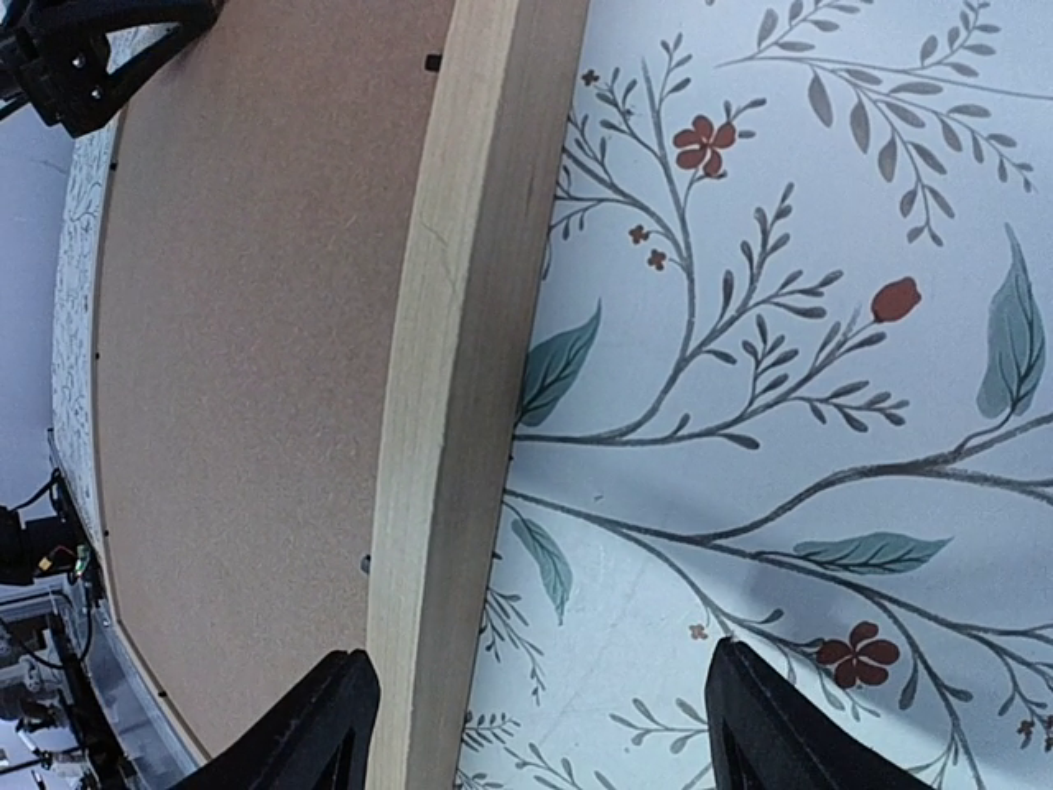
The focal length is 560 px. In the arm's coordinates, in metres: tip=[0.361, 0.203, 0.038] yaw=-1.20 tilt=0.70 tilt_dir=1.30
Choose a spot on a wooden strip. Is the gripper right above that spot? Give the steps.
Wooden strip: at (510, 58)
Spot straight below the gripper: (615, 615)
Error right in the image ≈ -0.008 m
Error up in the image ≈ 0.118 m
Image right, in the arm's axes = (cos(yaw), sin(yaw)) = (cos(-1.20), sin(-1.20)) = (0.362, -0.932)
Image up, in the arm's axes = (-sin(yaw), cos(yaw)) = (0.932, 0.362)
Move = error right * image right + error up * image up = -0.008 * (0.362, -0.932) + 0.118 * (0.932, 0.362) = (0.107, 0.050) m
Target = tip + move = (0.361, 0.203) + (0.107, 0.050) = (0.468, 0.253) m
Length of the move = sqrt(0.107^2 + 0.050^2) = 0.118 m
Lined up (within 0.02 m)? 0.118 >= 0.02, so no
